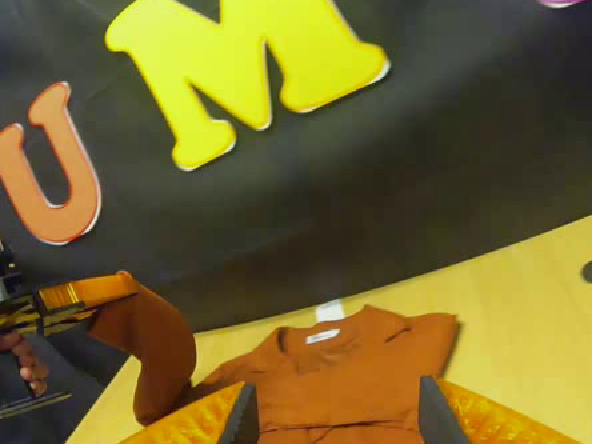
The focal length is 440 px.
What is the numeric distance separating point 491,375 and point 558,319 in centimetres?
12.3

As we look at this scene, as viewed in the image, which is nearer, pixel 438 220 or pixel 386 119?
pixel 386 119

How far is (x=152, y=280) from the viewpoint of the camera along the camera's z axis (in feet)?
2.602

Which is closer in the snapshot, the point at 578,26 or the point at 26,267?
the point at 578,26

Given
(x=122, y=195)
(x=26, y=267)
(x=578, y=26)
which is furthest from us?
(x=26, y=267)

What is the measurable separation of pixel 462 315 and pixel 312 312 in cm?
29.1

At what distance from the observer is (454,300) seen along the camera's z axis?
0.610m

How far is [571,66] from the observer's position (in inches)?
17.49

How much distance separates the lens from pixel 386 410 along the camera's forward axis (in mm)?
455

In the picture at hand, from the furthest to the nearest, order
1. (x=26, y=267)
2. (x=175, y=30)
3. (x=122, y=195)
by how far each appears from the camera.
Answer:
(x=26, y=267)
(x=122, y=195)
(x=175, y=30)

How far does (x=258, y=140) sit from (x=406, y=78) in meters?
0.229

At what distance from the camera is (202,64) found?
1.863 feet

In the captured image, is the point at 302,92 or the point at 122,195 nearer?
the point at 302,92

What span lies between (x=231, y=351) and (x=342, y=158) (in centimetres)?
47.0

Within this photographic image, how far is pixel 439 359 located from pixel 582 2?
56.5 cm

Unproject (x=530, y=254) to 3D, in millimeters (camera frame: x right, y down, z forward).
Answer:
(371, 61, 609)

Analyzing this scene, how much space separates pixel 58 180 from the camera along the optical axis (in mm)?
731

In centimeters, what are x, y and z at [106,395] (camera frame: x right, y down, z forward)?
(-43.2, 43.9, 82.1)

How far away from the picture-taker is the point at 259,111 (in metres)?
0.579

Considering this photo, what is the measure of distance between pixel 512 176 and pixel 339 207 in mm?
261

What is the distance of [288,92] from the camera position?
21.85 inches

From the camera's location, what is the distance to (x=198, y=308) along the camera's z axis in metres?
0.829

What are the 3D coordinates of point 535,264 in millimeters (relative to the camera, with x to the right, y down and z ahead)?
(365, 78, 581)
